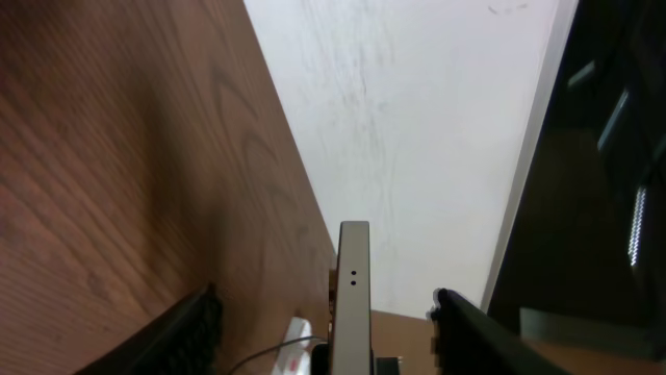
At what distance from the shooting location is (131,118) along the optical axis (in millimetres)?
301

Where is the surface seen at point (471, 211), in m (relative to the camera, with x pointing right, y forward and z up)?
(0.248, 0.615, -0.044)

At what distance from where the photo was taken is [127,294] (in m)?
0.312

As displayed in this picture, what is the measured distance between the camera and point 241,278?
0.489 m

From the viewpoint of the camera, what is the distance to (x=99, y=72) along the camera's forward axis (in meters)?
0.270

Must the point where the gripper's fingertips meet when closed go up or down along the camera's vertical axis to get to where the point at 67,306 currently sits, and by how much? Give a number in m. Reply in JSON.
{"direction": "down", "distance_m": 0.060}

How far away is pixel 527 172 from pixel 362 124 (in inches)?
10.51

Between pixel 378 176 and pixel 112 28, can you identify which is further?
pixel 378 176

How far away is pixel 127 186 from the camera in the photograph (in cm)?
30.4

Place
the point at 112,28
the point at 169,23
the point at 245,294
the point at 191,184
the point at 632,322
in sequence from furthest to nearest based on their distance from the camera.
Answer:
the point at 632,322
the point at 245,294
the point at 191,184
the point at 169,23
the point at 112,28

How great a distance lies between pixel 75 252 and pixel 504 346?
31.3 cm

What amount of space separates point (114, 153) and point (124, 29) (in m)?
0.106

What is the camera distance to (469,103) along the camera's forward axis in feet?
1.502

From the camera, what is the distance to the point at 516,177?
1.758ft

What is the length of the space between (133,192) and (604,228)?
0.847 m

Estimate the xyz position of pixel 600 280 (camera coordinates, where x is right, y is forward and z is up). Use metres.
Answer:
(0.611, 0.770, -0.213)

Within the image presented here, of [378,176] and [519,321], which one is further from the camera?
[519,321]

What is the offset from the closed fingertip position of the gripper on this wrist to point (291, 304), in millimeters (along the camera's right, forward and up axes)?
(-84, 561, -193)

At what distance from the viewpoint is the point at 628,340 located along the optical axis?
851 mm

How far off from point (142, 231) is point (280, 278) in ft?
1.042

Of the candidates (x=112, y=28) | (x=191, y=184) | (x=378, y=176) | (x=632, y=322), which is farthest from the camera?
(x=632, y=322)

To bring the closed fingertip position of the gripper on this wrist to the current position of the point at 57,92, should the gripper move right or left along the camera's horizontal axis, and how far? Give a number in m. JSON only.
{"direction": "left", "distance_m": 0.201}

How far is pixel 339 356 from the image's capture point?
66 mm

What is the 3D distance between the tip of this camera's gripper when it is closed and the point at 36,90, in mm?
267

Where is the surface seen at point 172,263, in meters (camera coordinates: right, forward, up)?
(-0.175, 0.361, -0.080)

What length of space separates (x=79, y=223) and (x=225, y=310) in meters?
0.243

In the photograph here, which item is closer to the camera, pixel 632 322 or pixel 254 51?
pixel 254 51
